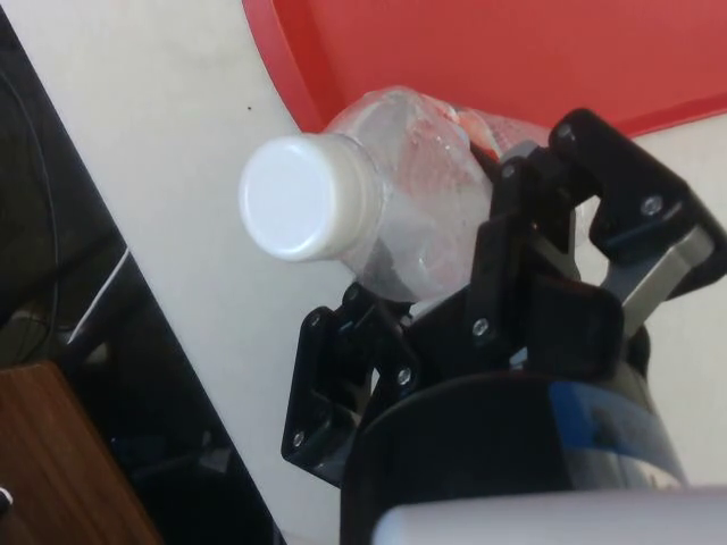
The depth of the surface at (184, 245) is 0.60 m.
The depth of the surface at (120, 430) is 1.81 m.
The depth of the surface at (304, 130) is 0.49 m.
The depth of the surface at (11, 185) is 1.60 m.
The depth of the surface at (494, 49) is 0.46 m.
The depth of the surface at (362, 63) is 0.48 m.
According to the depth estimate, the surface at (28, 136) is 1.53 m from the camera.
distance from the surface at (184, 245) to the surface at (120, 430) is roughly 1.37 m
